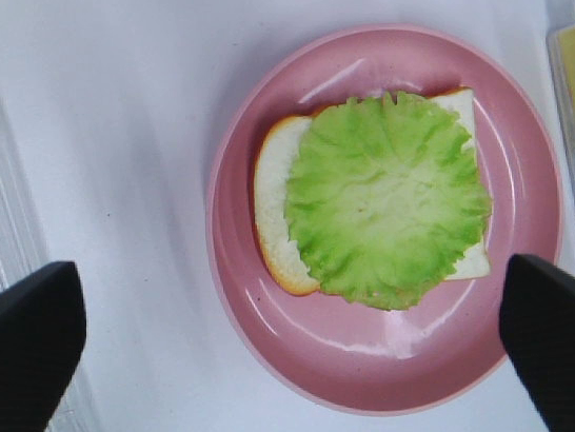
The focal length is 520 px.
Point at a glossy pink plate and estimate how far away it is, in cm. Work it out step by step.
Position in the image: (379, 385)
Edges: (290, 383), (470, 47)
Size in pixels = √((470 − 290)² + (383 − 47)²) = 381 px
Physical size ≈ 20.4 cm
Distance = focal length × physical size / size in pixels = 520 × 20.4 / 381 = 27.8 cm
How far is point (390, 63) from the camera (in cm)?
29.9
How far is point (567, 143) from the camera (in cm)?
34.1
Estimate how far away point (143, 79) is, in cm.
27.4
